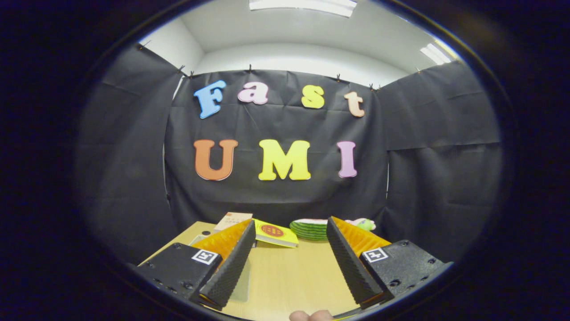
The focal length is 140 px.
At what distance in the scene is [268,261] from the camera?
47.7cm

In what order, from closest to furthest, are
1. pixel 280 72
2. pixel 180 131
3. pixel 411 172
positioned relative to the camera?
1. pixel 411 172
2. pixel 180 131
3. pixel 280 72

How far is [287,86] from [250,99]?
1.082ft

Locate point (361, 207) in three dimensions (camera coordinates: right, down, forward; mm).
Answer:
(570, 409, 968)

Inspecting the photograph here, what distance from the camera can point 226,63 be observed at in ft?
3.385

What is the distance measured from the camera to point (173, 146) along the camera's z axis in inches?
33.02

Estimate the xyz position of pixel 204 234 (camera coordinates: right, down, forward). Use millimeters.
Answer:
(-498, 483, 625)

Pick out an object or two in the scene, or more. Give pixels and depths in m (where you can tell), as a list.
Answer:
- wooden table [285, 276]
- yellow booklet [275, 233]: 0.657 m
- tan card [232, 220]: 0.698 m
- green striped plush toy [311, 228]: 0.659 m

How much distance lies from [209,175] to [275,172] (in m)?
0.485

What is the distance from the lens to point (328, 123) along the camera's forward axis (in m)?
1.039

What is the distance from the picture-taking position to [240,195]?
90.9 centimetres

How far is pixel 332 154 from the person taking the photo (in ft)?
3.283

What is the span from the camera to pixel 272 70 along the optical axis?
3.404ft

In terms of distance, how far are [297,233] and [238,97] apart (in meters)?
1.171

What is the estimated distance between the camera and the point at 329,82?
110.2cm

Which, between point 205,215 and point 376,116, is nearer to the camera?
point 205,215

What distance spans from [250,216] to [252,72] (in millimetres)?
1342

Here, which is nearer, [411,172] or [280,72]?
[411,172]
